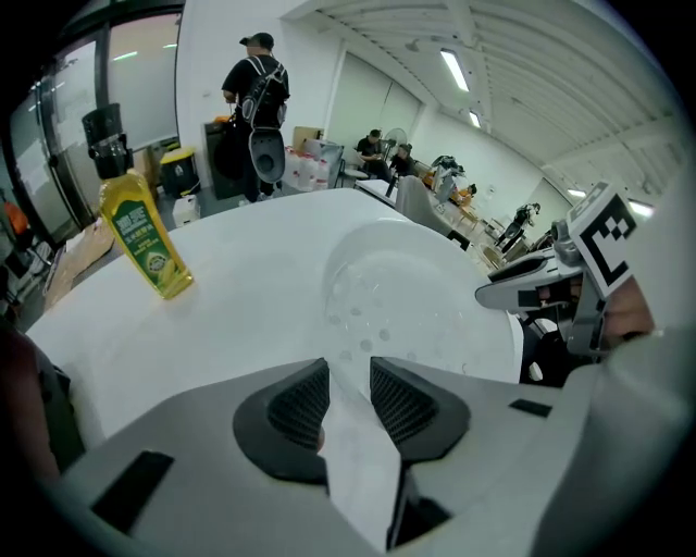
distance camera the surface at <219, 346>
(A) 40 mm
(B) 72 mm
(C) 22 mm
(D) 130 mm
D
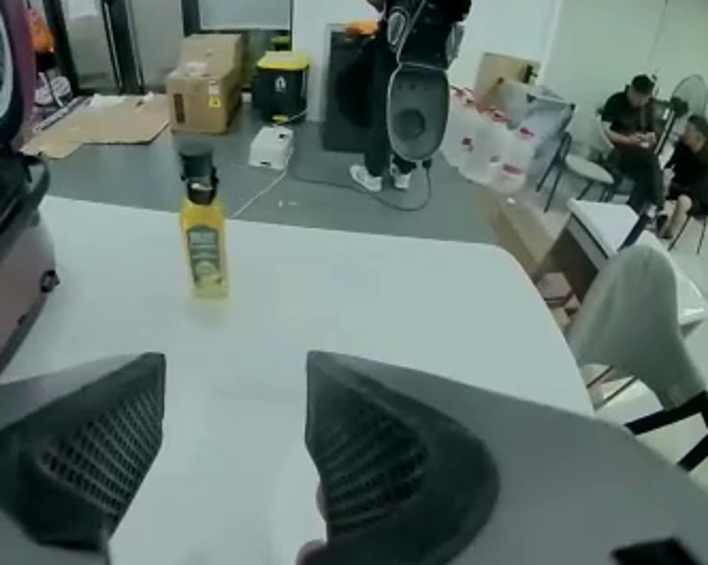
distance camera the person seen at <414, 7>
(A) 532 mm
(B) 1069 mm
B
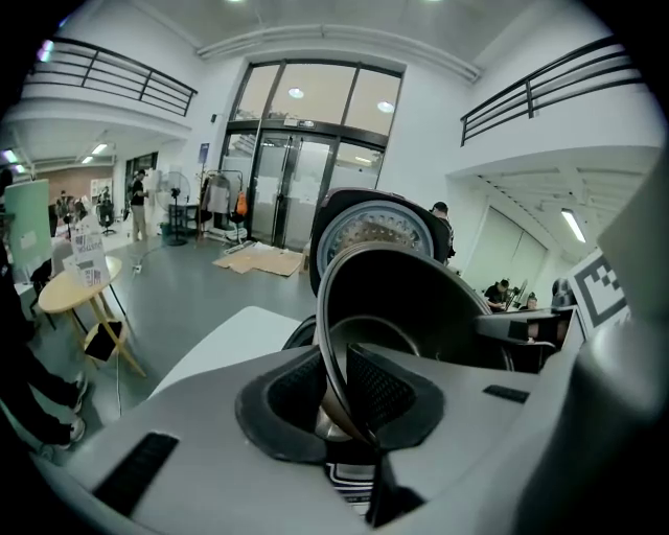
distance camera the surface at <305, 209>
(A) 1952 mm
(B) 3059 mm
B
